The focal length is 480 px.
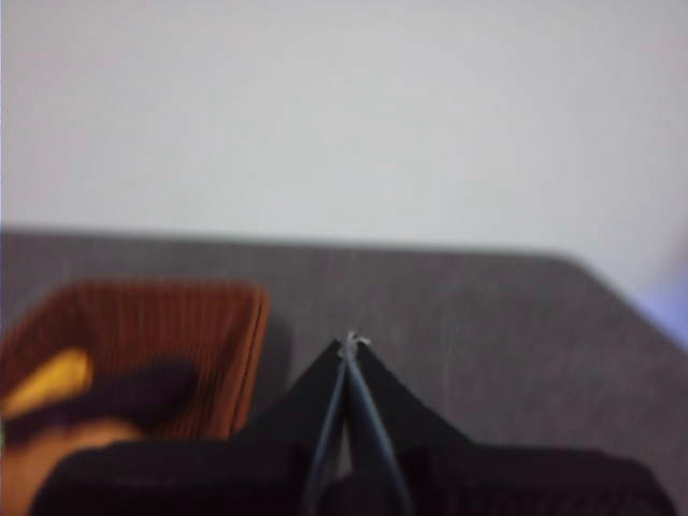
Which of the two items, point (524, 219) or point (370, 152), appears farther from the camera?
point (524, 219)

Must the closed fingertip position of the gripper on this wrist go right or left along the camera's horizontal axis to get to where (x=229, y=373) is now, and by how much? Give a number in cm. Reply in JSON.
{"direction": "left", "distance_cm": 10.0}

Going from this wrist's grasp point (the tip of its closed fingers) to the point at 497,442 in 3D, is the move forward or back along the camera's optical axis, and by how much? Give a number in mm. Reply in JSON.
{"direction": "forward", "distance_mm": 265}

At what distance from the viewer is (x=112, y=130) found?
68.9 cm

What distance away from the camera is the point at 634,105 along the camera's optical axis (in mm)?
701

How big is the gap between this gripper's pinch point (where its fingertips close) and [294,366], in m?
0.352

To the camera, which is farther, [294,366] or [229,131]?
[229,131]

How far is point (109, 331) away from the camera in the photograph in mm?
458

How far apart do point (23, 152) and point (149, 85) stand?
21.5 cm

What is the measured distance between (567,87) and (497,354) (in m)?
0.409

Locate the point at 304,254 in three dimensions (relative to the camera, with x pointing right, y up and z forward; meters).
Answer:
(-0.073, 0.003, 0.734)

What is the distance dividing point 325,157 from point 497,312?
1.078ft

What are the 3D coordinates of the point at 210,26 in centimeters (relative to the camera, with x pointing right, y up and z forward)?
(-18.6, 30.1, 63.7)

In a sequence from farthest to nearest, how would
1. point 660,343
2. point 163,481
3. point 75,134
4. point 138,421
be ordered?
1. point 75,134
2. point 660,343
3. point 138,421
4. point 163,481

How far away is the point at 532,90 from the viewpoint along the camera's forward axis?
2.257 ft

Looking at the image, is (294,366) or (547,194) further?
(547,194)

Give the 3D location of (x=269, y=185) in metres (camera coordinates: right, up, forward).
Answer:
(-0.126, 0.108, 0.732)

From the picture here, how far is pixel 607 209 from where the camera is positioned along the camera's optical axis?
2.519ft

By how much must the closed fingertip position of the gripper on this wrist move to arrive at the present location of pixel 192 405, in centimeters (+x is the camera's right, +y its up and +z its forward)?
(-13.1, -9.7, 26.6)

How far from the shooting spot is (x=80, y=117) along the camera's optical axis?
26.75 inches

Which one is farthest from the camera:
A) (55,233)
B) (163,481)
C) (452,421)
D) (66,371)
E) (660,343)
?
(55,233)

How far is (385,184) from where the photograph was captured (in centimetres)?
73.9

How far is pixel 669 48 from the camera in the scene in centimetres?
67.0

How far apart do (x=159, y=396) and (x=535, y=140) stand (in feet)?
2.014

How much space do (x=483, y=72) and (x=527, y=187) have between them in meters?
0.189

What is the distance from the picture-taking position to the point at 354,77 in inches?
26.43

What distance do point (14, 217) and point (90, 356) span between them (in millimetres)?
431
